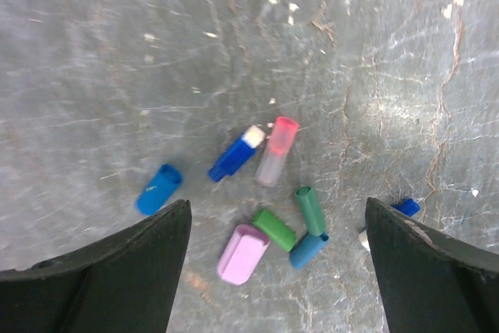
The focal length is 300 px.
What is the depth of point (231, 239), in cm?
19.5
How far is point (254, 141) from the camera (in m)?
0.164
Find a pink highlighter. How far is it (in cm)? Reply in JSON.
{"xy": [249, 243], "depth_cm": 18.6}
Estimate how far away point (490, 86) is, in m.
0.157
